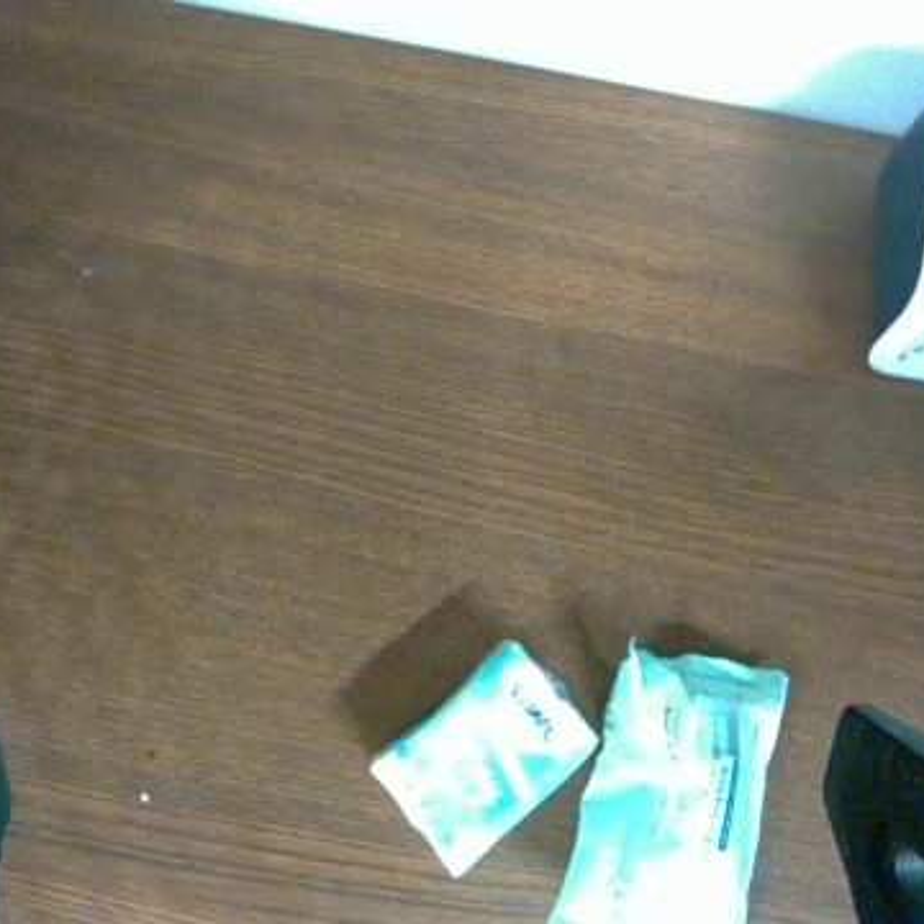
How much further along its pointing direction must the tool tip go to reach the level of the small teal-and-white pack near column 486, row 758 in centimetres? Round it. Digits only.
16
In a straight line, how far is the packet near column 663, row 858 from the fingertips in centimetres? Round it. Digits only.
25
If you want to line up with the small teal-and-white pack near column 486, row 758, is it a left or a right move?
right
